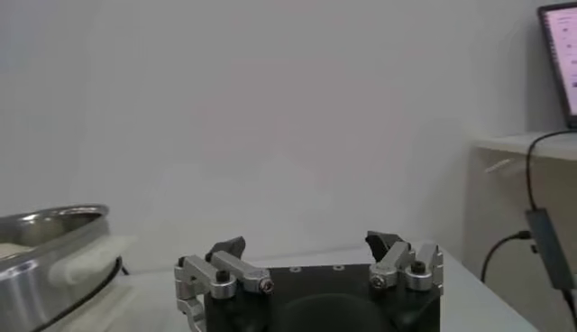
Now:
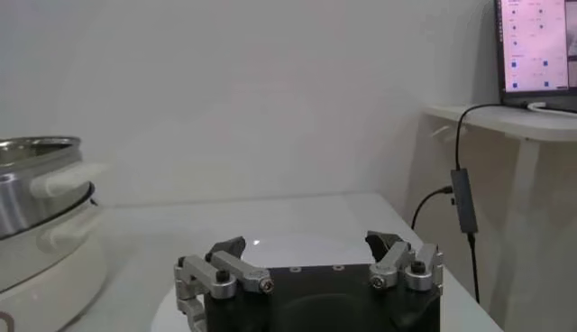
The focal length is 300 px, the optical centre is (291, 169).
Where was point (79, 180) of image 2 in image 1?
[104, 260]
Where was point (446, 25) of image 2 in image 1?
[487, 52]
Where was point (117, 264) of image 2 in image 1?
out of view
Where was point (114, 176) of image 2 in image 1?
[144, 239]
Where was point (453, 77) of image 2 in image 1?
[503, 105]
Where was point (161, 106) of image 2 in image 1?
[191, 162]
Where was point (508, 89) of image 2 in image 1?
[574, 112]
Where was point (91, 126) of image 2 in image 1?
[121, 188]
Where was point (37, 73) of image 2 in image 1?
[71, 140]
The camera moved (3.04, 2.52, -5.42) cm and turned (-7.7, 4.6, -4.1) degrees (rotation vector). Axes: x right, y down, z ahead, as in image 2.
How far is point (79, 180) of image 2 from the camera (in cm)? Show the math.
Same point in image 1: (104, 260)
Lens distortion: small
With the camera's turn undone = (104, 260) rotated by (7.7, -4.6, 4.1) degrees = (70, 207)
Parallax in y = 207 - 180 = 27 px
Pixels from centre = 207 - 169 = 38 px
Depth = (focal length · move down - pixels from centre · move ahead) / parallax = (300 · 2.52 - 38 · (-5.42)) / 27 = (756 - (-205.96)) / 27 = 961.96 / 27 = 35.6 cm
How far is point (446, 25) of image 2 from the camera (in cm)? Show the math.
Same point in image 1: (487, 52)
Lens distortion: small
With the camera's turn undone = (487, 52) rotated by (7.7, -4.6, 4.1) degrees = (474, 24)
Parallax in x = 474 - 446 = 28 px
Pixels from centre = 474 - 291 = 183 px
Depth = (focal length · move right - pixels from centre · move ahead) / parallax = (300 · 3.04 - 183 · (-5.42)) / 28 = (912 - (-991.86)) / 28 = 1903.86 / 28 = 68.0 cm
